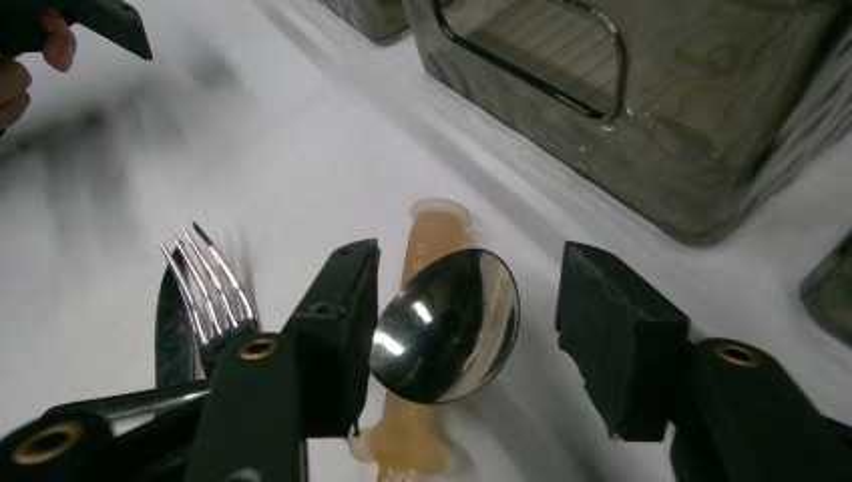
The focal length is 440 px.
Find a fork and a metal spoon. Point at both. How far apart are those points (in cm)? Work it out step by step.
Fork: pixel (226, 320), depth ≈ 16.0 cm
Metal spoon: pixel (445, 336), depth ≈ 10.1 cm
Difference across the image ≈ 7.8 cm
Depth difference = 16.0 - 10.1 = 5.9 cm
Straight-line distance = √(difference across the image² + depth difference²) = √(7.8² + 5.9²) = 9.8 cm
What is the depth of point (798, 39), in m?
0.07
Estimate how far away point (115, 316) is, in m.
0.18
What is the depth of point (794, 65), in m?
0.08
